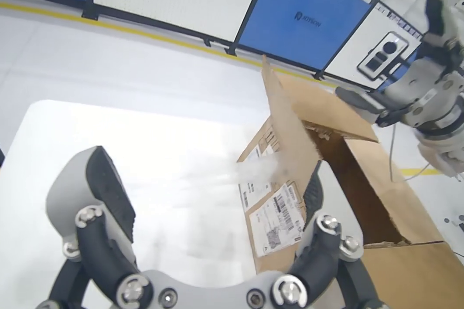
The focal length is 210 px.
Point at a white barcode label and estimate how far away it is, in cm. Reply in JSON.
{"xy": [278, 224], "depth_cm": 34.4}
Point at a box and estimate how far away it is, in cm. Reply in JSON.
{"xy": [394, 224], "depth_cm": 32.1}
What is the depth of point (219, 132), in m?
0.543
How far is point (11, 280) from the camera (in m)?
0.236
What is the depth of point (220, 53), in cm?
241.9
